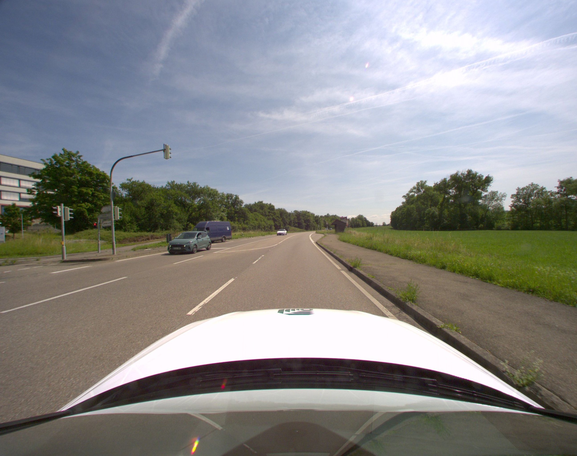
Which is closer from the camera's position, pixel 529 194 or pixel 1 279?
pixel 1 279

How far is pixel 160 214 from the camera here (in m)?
40.4

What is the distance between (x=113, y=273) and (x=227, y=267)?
13.2 feet

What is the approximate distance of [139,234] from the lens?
103 feet

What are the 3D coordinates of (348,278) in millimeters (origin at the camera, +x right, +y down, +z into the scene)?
(1656, 1507, 6383)

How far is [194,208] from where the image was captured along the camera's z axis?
4527cm

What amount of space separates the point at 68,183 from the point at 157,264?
3329cm

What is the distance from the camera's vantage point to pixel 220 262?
1012cm

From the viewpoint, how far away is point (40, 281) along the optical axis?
687 centimetres

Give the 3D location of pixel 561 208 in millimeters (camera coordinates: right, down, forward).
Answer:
(80206, -5457, 64303)

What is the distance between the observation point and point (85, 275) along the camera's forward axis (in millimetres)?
7809

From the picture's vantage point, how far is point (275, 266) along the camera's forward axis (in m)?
8.67

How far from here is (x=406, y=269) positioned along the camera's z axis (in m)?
6.63

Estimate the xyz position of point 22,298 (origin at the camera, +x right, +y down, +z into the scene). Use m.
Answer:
(-6.44, 1.68, 5.14)

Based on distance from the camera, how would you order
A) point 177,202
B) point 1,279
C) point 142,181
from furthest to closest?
point 177,202 > point 142,181 > point 1,279

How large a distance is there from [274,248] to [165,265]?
8.44 metres

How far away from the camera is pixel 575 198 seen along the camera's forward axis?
195 feet

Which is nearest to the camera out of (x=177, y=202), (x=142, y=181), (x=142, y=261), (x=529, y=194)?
(x=142, y=261)

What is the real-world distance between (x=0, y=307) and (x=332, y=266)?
28.6 feet

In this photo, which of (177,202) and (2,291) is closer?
(2,291)

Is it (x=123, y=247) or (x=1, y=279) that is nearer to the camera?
(x=1, y=279)

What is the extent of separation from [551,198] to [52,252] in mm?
113395

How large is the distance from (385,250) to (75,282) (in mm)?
12150
